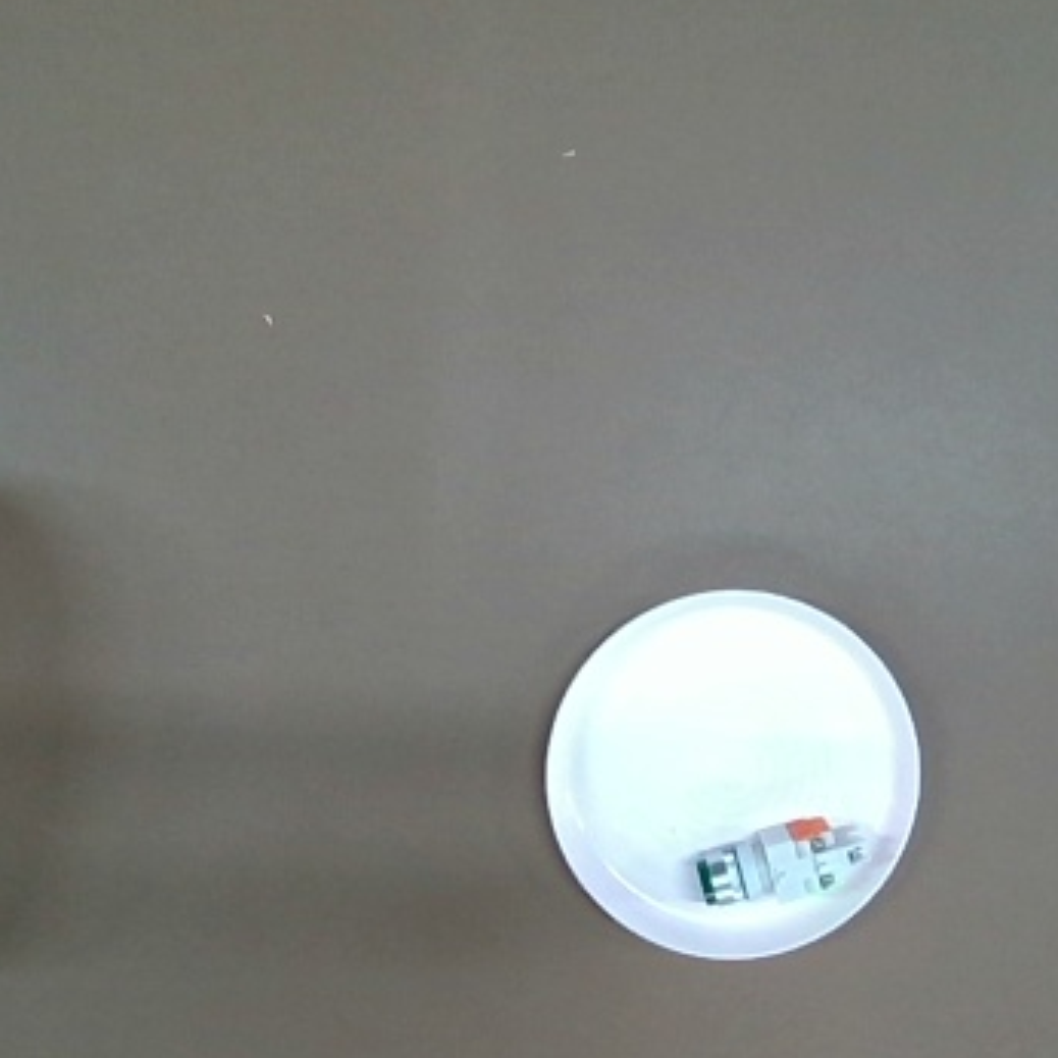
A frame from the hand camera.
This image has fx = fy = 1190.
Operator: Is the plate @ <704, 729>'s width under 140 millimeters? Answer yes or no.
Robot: no
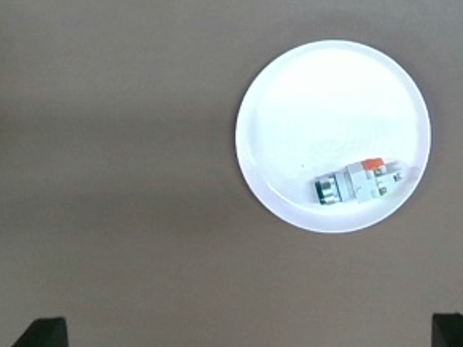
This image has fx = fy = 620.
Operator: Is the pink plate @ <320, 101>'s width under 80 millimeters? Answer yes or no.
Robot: no
